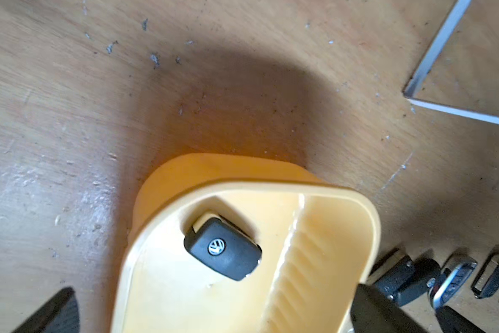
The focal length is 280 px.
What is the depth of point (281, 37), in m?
0.19
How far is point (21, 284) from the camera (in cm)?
19.0
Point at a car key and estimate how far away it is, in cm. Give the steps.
Pixel: (217, 242)
Edges: (209, 267), (237, 227)
Size in the image = √((237 − 209)² + (267 − 227)²) = 49 px
Actual size ≈ 3.6 cm
Depth = focal length × actual size ÷ size in the image = 280 × 3.6 ÷ 49 = 20.6 cm
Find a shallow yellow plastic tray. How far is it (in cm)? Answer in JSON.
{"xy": [203, 331], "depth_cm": 26.5}
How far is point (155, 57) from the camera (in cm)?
17.0
